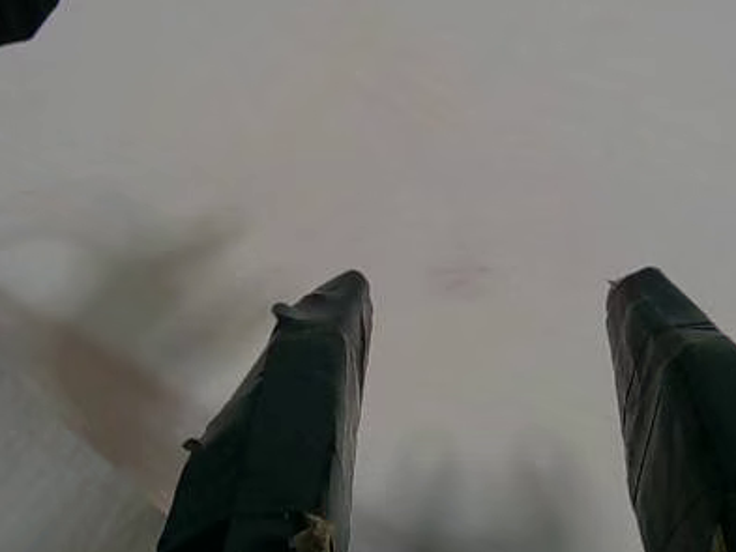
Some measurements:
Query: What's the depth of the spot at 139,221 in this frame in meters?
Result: I'd say 0.369 meters.
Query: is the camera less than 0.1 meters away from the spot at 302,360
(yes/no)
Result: yes
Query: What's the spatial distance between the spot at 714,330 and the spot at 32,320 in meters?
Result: Around 0.356 meters, point to point.
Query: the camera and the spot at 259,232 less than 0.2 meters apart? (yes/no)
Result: no
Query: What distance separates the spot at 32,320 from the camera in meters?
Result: Approximately 0.378 meters.
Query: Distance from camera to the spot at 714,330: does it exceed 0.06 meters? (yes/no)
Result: yes
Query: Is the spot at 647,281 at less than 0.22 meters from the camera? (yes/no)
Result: yes
